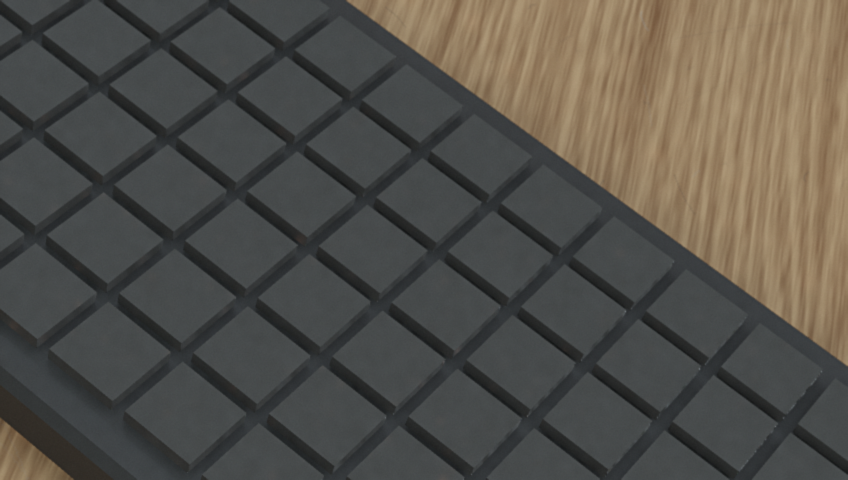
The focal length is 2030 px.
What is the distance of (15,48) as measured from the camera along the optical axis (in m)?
0.425

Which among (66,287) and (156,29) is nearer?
(66,287)

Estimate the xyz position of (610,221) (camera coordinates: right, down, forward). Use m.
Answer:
(0.039, -0.004, 0.429)

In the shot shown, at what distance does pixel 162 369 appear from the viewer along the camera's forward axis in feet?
1.257

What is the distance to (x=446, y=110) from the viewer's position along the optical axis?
0.438 meters

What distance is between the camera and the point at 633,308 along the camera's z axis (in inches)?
16.52

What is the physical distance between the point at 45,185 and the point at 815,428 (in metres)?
0.161

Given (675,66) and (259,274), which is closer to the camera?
(259,274)

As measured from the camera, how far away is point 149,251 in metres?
0.396

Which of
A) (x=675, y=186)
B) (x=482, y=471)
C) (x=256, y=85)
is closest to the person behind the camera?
(x=482, y=471)

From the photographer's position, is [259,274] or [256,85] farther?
[256,85]

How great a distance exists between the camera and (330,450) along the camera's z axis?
377 mm

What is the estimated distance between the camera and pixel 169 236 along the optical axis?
0.402m

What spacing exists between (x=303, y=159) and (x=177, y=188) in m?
0.028

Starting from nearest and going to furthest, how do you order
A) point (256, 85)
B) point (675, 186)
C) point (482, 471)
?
point (482, 471) → point (256, 85) → point (675, 186)

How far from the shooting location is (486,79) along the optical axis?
0.471 meters

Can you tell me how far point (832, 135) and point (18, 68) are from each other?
0.637 ft

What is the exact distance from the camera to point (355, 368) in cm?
39.0

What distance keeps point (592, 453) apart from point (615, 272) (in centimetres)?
4.6

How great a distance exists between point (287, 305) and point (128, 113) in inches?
2.28

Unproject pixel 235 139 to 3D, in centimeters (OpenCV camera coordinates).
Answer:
(-3.9, -2.1, 41.9)

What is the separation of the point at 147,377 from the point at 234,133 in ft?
0.208

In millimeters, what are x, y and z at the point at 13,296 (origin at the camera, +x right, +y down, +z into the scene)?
(-77, 11, 382)
